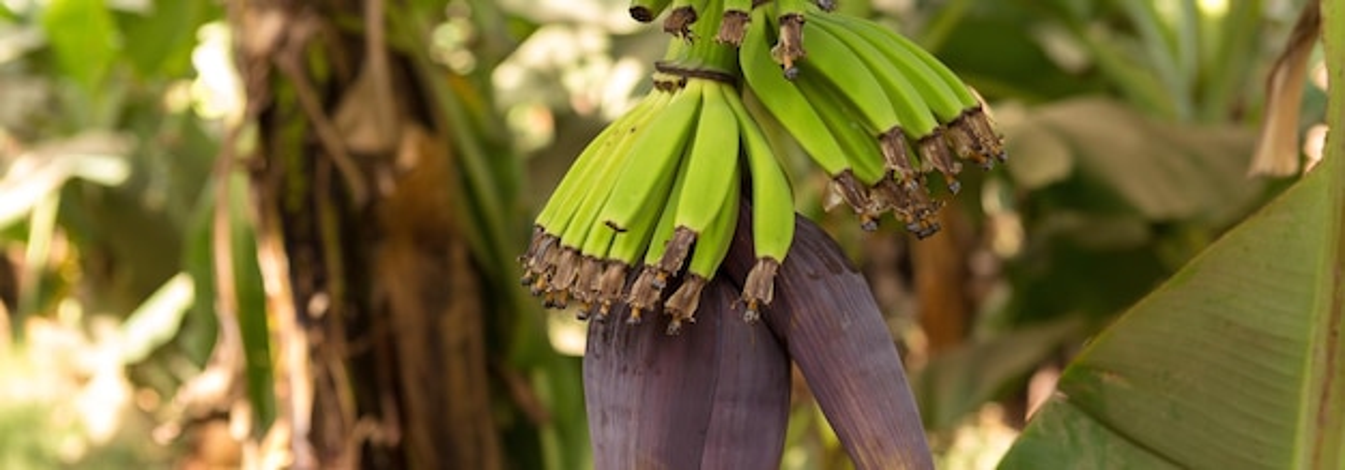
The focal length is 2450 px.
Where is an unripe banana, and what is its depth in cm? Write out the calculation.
Position in the image: (763, 213)
Edges: (740, 101), (759, 316)
Span in the image = sqrt((759 - 740)**2 + (316 - 101)**2) = 216 px
Physical span ~ 11.0 cm
Depth = focal length * physical span / span in the image = 2450 * 11.0 / 216 = 124.8 cm
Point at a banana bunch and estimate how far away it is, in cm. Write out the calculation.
Position in the image: (660, 207)
Edges: (544, 299), (759, 129)
Span in the image = sqrt((759 - 544)**2 + (299 - 129)**2) = 274 px
Physical span ~ 14.0 cm
Depth = focal length * physical span / span in the image = 2450 * 14.0 / 274 = 125.2 cm
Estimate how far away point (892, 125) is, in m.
1.237
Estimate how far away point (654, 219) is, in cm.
125.7
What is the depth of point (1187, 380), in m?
1.549
